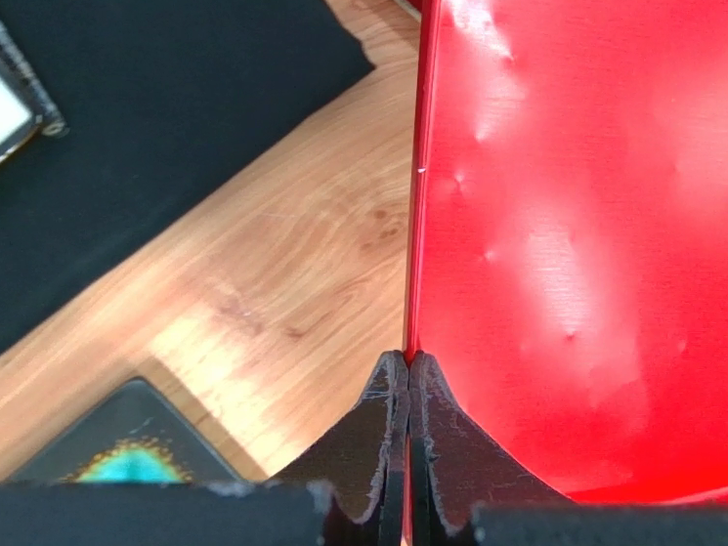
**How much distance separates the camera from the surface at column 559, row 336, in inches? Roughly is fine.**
7 in

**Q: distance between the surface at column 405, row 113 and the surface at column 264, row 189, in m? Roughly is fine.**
0.09 m

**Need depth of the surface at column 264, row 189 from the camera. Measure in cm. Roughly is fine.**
34 cm

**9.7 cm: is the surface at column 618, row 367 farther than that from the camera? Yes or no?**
Yes

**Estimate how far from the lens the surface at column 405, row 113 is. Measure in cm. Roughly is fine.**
34 cm

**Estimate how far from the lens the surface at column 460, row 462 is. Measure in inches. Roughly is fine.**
3 in

